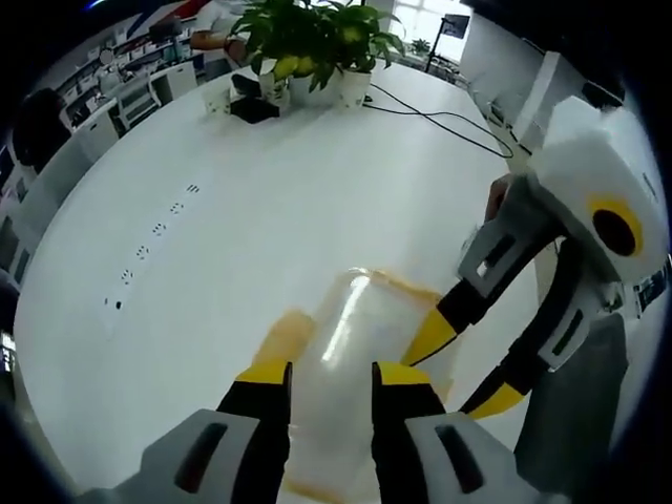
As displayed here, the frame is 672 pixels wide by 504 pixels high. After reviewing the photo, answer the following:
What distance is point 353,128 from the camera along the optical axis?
0.41 meters

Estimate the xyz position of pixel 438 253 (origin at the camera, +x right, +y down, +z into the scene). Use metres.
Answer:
(0.141, -0.008, 0.273)

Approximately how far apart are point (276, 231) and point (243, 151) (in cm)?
19.9

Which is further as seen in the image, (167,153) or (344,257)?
(167,153)

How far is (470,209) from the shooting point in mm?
328

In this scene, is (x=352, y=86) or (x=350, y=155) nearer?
(x=350, y=155)

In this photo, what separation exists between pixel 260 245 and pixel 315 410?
190 millimetres

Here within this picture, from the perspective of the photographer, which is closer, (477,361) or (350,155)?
(477,361)

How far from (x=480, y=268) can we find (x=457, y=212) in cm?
27.1

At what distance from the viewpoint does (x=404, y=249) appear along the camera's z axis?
27.1cm

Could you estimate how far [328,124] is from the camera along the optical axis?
1.342 feet

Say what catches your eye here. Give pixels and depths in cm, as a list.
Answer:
- container (352, 356): 20.3 cm
- table (211, 210): 27.3 cm

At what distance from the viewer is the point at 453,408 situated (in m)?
0.18

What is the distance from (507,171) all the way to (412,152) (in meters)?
0.34

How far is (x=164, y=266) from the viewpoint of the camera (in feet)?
0.74

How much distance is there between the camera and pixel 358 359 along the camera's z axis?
0.663ft

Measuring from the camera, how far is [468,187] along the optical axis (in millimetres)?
360

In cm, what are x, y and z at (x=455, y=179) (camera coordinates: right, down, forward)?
(23.9, -15.7, 36.6)
